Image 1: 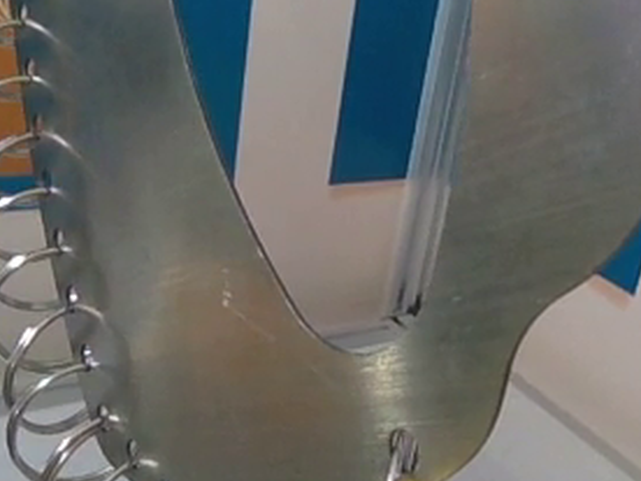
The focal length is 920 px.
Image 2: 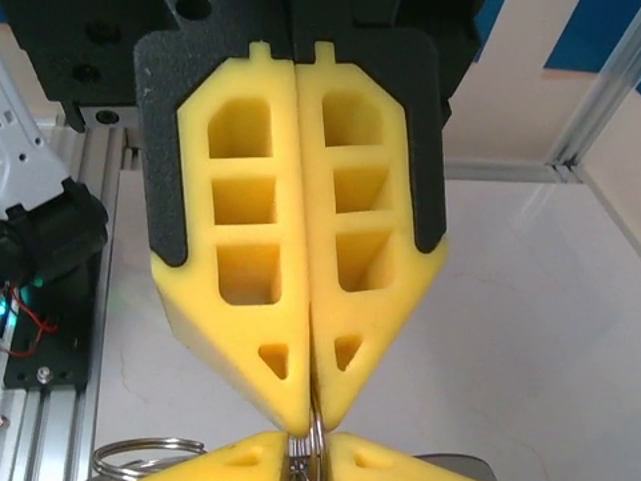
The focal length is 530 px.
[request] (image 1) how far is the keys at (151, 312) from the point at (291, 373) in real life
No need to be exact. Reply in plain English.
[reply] A straight line from the point at (291, 373) to the keys at (151, 312) would be 3 centimeters long.
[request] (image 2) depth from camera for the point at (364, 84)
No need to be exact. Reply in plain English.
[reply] The depth of the point at (364, 84) is 9 centimeters.
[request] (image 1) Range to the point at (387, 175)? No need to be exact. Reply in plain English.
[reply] The camera is separated from the point at (387, 175) by 97 centimeters.
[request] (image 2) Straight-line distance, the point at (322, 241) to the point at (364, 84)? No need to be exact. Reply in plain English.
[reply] Going straight from the point at (322, 241) to the point at (364, 84) covers 3 centimeters.
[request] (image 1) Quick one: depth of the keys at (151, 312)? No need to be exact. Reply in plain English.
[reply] From the look of it, the keys at (151, 312) are 14 centimeters from the camera.
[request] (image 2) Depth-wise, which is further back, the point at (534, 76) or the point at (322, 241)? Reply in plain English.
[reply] Ranking the point at (534, 76) and the point at (322, 241) by depth, the farther comes out as the point at (534, 76).
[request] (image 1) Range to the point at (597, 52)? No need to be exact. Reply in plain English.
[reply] In camera coordinates, the point at (597, 52) has a depth of 7 centimeters.
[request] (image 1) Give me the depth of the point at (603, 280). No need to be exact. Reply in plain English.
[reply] From the lens, the point at (603, 280) is about 82 centimeters away.
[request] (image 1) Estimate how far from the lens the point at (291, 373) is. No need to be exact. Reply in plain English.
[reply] The distance between the lens and the point at (291, 373) is 11 centimeters.
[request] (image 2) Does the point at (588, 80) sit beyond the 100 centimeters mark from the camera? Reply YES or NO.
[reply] NO
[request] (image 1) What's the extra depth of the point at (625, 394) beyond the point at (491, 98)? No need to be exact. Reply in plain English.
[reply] Depth-wise, the point at (625, 394) exceeds the point at (491, 98) by 73 centimeters.
